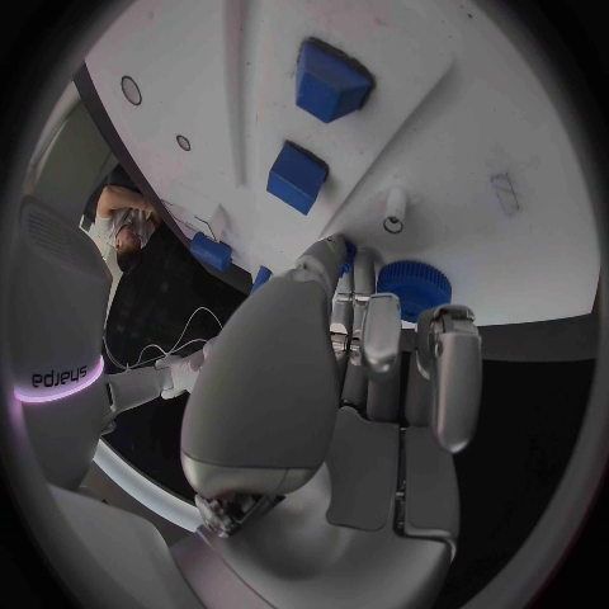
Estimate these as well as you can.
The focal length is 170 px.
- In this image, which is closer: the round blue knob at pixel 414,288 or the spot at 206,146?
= spot at 206,146
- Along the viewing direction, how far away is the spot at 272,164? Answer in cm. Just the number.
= 7.4
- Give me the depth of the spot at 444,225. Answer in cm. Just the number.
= 6.6
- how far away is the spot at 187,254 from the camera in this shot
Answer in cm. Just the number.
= 105.6
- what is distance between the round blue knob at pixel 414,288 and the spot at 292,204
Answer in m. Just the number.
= 0.093
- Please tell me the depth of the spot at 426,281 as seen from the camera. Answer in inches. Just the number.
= 3.7
